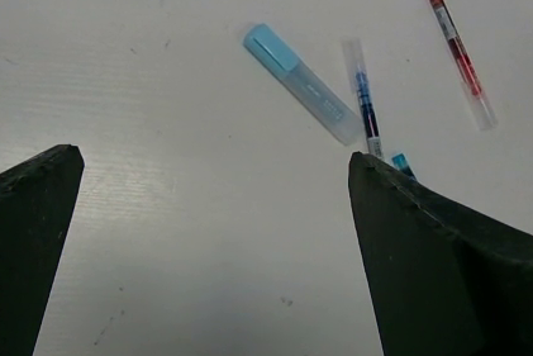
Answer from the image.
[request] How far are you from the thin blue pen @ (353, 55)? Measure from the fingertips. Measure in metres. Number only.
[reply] 0.292
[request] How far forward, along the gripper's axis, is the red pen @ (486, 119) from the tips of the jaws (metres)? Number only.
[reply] 0.178
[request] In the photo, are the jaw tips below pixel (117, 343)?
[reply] no
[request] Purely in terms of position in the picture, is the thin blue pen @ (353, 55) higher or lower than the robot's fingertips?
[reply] higher
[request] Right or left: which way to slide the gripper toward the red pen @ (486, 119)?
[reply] right
